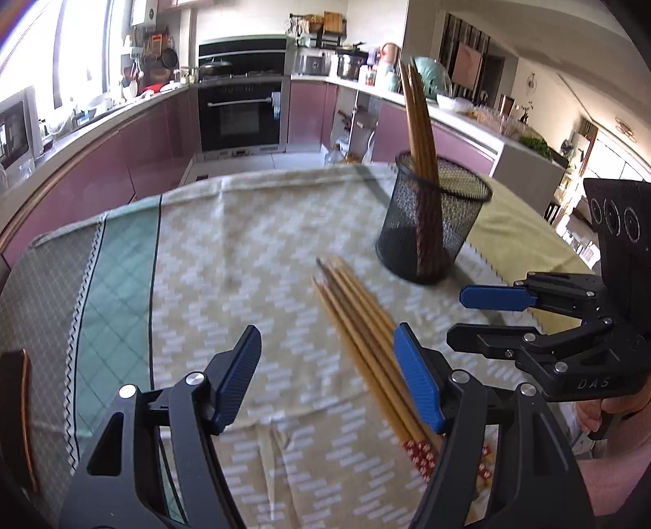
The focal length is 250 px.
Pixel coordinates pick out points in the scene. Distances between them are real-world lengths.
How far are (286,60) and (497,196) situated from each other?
2.529 meters

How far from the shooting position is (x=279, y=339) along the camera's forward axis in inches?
6.63

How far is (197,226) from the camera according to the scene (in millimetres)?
237

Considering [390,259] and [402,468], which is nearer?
[402,468]

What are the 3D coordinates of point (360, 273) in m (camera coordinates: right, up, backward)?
(0.030, -0.009, -0.222)

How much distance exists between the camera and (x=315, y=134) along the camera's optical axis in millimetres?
2211

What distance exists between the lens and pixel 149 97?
0.933 m

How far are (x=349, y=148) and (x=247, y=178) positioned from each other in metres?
1.605

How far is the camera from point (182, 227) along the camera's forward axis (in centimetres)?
23.4

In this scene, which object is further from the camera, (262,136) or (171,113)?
(262,136)

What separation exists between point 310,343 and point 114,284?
0.194 metres

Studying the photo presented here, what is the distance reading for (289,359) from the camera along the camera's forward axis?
158mm

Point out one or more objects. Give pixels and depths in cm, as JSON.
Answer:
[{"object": "woven patterned cloth", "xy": [244, 252], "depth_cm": 22.3}]

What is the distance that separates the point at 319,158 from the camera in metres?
2.215

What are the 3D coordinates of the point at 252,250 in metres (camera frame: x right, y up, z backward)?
(-0.070, 0.013, -0.228)

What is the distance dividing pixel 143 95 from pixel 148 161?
56.3 cm

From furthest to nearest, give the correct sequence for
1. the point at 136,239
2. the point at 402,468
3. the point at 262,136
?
the point at 262,136
the point at 136,239
the point at 402,468

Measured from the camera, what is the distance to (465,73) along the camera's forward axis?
7.754ft
